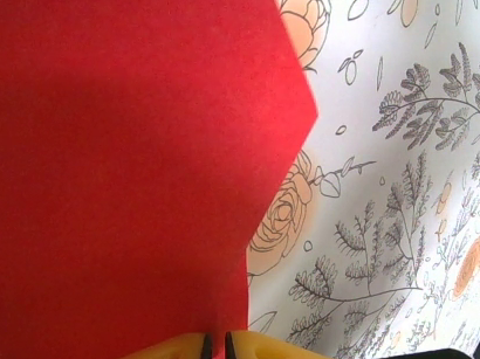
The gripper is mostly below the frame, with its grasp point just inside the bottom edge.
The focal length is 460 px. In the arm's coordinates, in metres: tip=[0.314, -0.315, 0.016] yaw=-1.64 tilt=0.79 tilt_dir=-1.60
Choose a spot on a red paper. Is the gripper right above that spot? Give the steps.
Red paper: at (40, 136)
Going straight down, the gripper lands at: (206, 342)
Offset right in the picture ≈ -0.028 m
Offset up in the picture ≈ 0.053 m
Picture right, in the arm's axes = (cos(yaw), sin(yaw)) = (cos(-1.64), sin(-1.64)) = (-0.069, -0.998)
Picture up, in the arm's axes = (-sin(yaw), cos(yaw)) = (0.998, -0.069)
Move = offset right × picture right + offset up × picture up = -0.028 × (-0.069, -0.998) + 0.053 × (0.998, -0.069) = (0.055, 0.024) m
Target = tip + move = (0.314, -0.315) + (0.055, 0.024) = (0.369, -0.291) m
Distance to move = √(0.055² + 0.024²) = 0.060 m
Lined up (within 0.02 m)? 0.060 ≥ 0.02, so no
